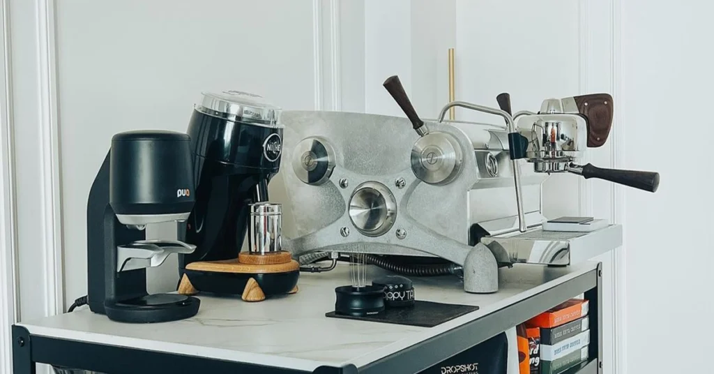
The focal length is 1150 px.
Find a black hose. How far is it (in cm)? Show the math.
Pixel: (411, 267)
Edge pixels: (367, 262), (452, 272)
Span in the image = sqrt((452 - 367)^2 + (272 - 262)^2) = 86 px
Actual span ≈ 14.4 cm
Depth = focal length * actual span / span in the image = 1150 * 14.4 / 86 = 192.6 cm
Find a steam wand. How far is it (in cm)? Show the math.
Pixel: (512, 148)
Edge pixels: (475, 105), (526, 229)
Span in the image = sqrt((526 - 475)^2 + (229 - 105)^2) = 134 px
Actual span ≈ 20.9 cm
Depth = focal length * actual span / span in the image = 1150 * 20.9 / 134 = 179.4 cm
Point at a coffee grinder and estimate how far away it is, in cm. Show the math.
Pixel: (236, 201)
Edge pixels: (233, 91), (244, 299)
Span in the image = sqrt((244 - 233)^2 + (299 - 91)^2) = 208 px
Actual span ≈ 31.6 cm
Depth = focal length * actual span / span in the image = 1150 * 31.6 / 208 = 174.7 cm
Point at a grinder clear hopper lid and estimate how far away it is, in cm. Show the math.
Pixel: (240, 107)
Edge pixels: (201, 100), (279, 115)
Span in the image = sqrt((279 - 201)^2 + (115 - 100)^2) = 79 px
Actual span ≈ 11.9 cm
Depth = focal length * actual span / span in the image = 1150 * 11.9 / 79 = 173.2 cm
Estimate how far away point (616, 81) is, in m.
2.457
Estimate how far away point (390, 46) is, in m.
2.525
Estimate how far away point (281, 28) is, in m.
2.265
